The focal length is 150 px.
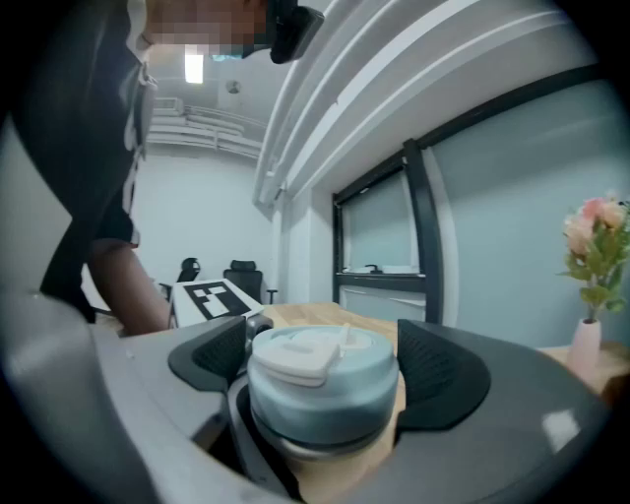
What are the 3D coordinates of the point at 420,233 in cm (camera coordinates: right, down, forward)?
(56.9, -9.4, 72.5)

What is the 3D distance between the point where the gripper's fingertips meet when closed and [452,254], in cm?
88.2

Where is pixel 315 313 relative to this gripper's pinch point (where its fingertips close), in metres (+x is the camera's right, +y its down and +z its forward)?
(-0.004, 0.269, 0.624)

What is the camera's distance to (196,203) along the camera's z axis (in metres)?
1.741

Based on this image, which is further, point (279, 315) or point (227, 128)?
point (227, 128)

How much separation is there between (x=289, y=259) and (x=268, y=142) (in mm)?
1312

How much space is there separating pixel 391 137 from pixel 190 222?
2.445 m

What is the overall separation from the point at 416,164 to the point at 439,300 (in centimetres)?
77.6

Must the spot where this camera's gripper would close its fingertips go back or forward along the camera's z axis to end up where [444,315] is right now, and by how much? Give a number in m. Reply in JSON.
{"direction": "forward", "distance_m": 0.505}

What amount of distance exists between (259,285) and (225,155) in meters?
2.164

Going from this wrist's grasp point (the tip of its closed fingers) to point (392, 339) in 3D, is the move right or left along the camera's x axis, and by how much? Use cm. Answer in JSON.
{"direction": "right", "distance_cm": 24.3}

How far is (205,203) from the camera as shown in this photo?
180.5 centimetres

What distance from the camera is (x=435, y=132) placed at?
616mm

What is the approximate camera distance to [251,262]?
1.929 metres

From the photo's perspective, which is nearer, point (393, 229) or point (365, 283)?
point (393, 229)

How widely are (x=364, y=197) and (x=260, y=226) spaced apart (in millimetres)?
1595

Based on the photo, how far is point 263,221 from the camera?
2.208 metres

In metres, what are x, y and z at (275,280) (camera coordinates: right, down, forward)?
(-0.525, 0.362, 1.785)

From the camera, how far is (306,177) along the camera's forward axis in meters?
1.560

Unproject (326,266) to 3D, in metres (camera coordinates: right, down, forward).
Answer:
(0.083, 0.149, 1.421)

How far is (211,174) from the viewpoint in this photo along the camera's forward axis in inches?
73.06

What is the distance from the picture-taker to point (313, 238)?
138.8cm

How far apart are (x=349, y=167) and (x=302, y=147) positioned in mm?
432

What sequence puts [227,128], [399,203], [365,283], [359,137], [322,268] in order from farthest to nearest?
[227,128]
[322,268]
[365,283]
[399,203]
[359,137]

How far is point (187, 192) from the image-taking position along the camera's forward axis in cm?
167.7

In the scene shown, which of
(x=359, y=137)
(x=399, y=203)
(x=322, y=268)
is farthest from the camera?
(x=322, y=268)

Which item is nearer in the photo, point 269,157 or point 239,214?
point 269,157
